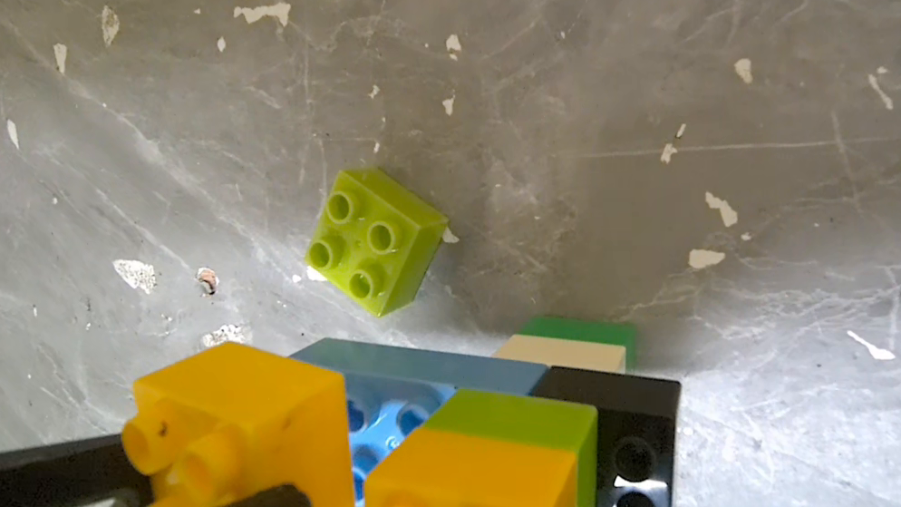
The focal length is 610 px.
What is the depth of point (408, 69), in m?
0.19
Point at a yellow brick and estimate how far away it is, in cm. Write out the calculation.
Pixel: (235, 429)
Edge pixels: (126, 424), (349, 462)
Size in the image = √((349 − 126)² + (462 − 424)²) = 226 px
Real size ≈ 3.8 cm
Distance from the camera = focal length × real size / size in the image = 610 × 3.8 / 226 = 10.3 cm
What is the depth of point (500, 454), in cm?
10.0
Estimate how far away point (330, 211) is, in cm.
17.9
